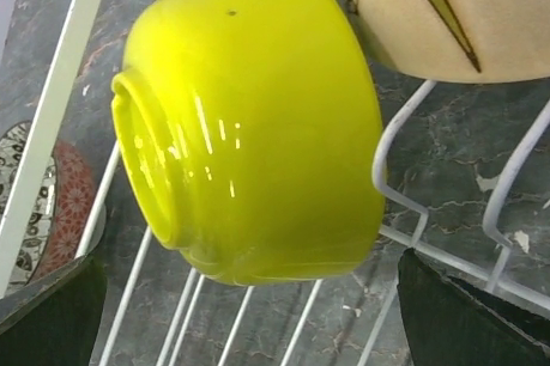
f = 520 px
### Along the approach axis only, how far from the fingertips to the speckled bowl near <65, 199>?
113 millimetres

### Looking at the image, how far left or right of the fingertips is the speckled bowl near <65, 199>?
Left by 109 millimetres

